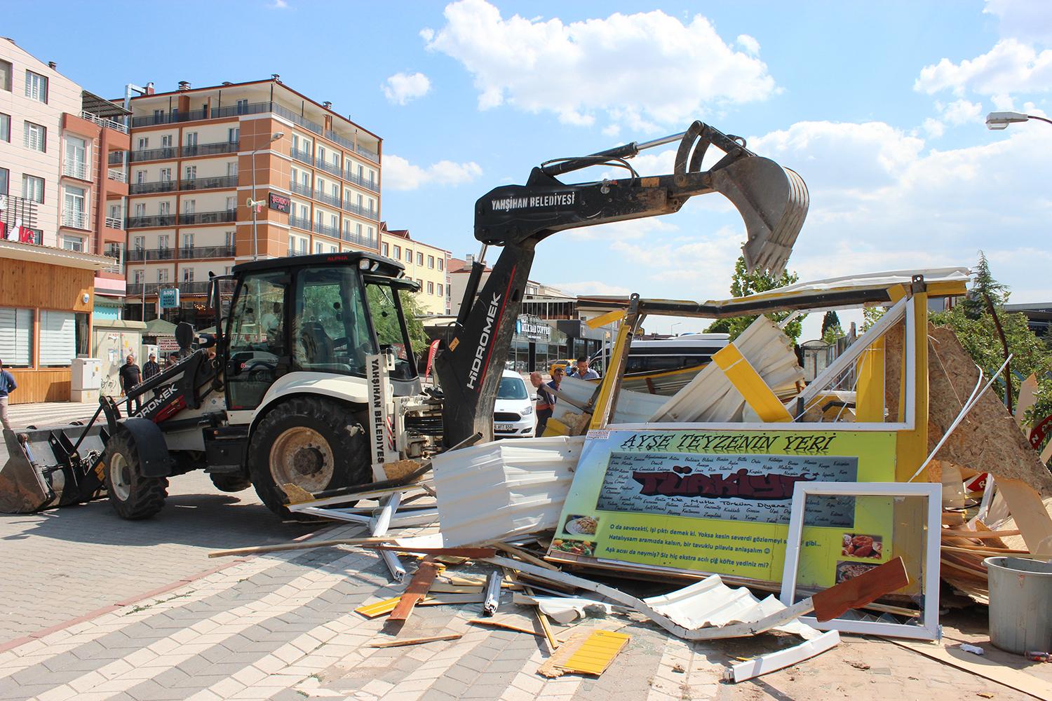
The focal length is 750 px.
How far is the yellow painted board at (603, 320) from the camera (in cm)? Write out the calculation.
Edges: (586, 325), (626, 311)
Physical span ≈ 38.9 cm
Span in pixels = √((626 - 586)² + (325 - 311)²) = 42 px
Distance from the camera = focal length × physical span / span in pixels = 750 × 38.9 / 42 = 694.6 cm
